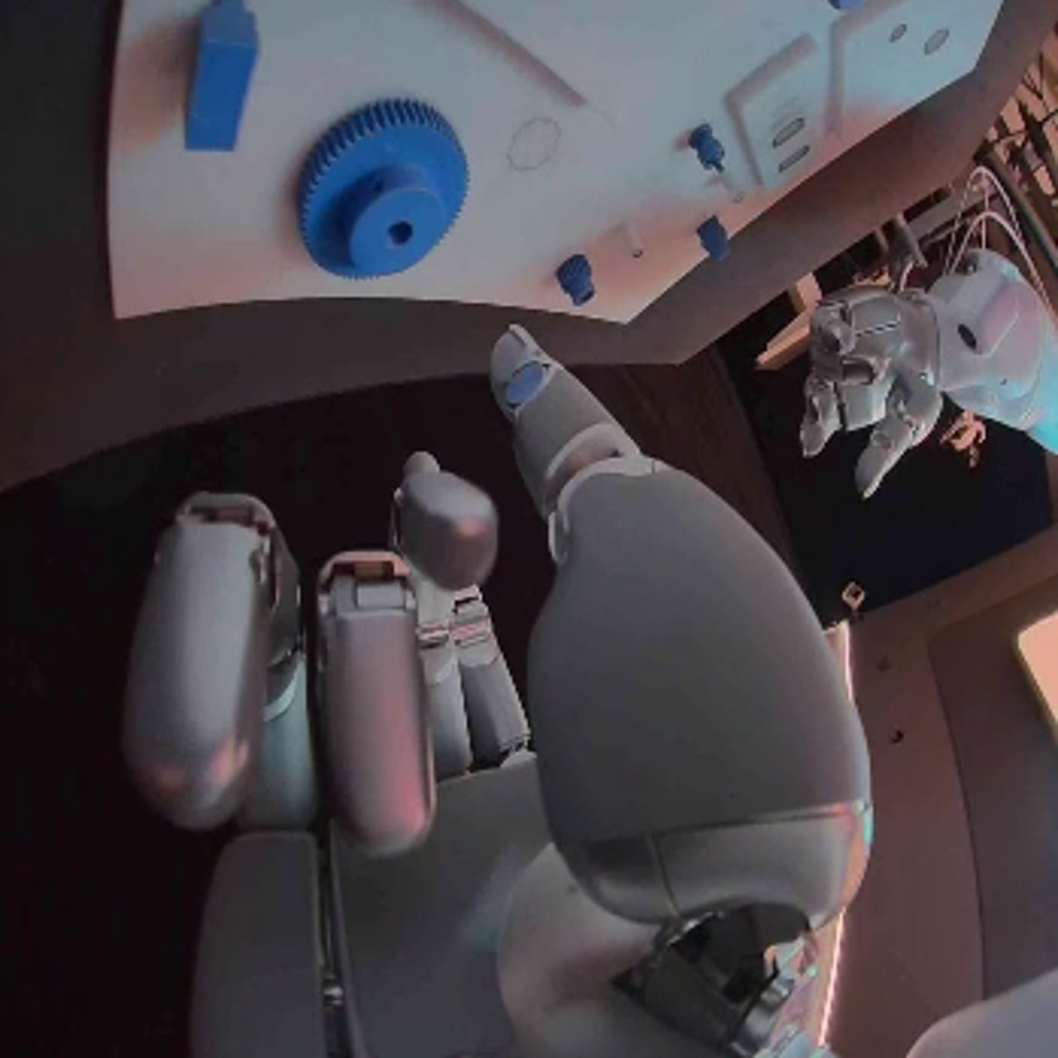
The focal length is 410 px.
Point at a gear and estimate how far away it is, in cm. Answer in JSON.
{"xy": [377, 183], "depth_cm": 10.0}
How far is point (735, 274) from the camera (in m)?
0.401
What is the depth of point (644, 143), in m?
0.158
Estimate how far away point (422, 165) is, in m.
0.106
